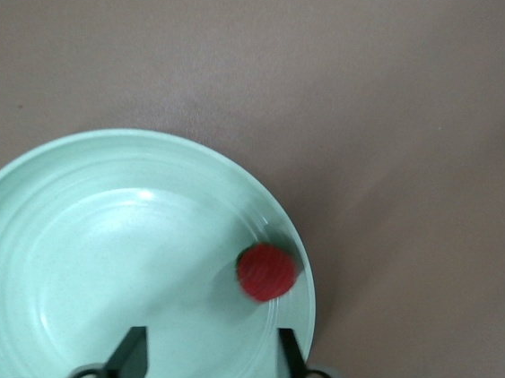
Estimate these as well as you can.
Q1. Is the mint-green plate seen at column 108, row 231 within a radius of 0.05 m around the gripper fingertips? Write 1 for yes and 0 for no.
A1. 0

